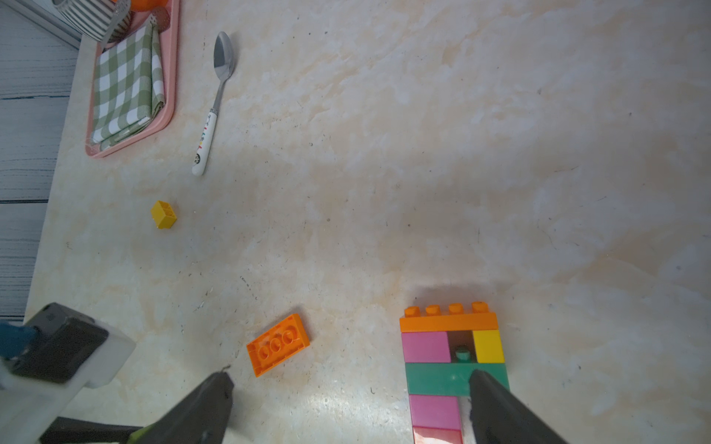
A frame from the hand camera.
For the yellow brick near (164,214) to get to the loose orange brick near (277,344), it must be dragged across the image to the right.
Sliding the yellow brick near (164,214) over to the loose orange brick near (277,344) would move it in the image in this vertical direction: down.
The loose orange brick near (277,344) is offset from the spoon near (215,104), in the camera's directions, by 109 mm right, 264 mm down and 87 mm back.
